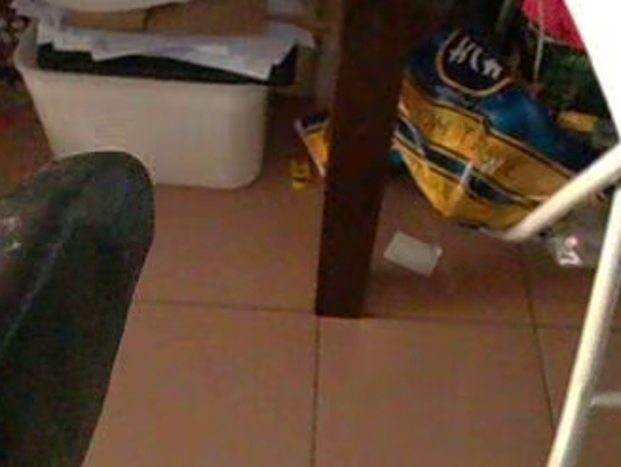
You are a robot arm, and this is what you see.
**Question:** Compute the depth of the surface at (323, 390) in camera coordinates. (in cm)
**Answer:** 90.7

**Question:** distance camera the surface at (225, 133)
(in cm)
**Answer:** 98.1

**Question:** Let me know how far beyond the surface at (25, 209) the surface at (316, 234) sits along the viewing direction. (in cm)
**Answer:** 96.2

